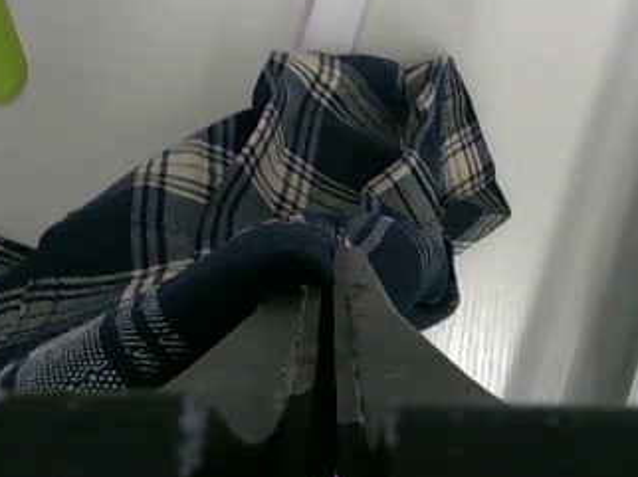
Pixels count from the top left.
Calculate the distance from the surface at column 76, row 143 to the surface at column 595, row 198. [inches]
They're about 10.4 inches apart.
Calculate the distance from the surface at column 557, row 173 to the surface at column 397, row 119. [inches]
They're about 3.7 inches apart.
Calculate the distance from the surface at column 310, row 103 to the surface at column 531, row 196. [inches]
They're about 5.0 inches apart.
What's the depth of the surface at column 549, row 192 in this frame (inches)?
Roughly 15.9 inches from the viewpoint.
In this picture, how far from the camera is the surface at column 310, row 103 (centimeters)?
The surface at column 310, row 103 sits about 35.7 centimeters away.
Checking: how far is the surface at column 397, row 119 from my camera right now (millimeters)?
I'd estimate 370 millimeters.
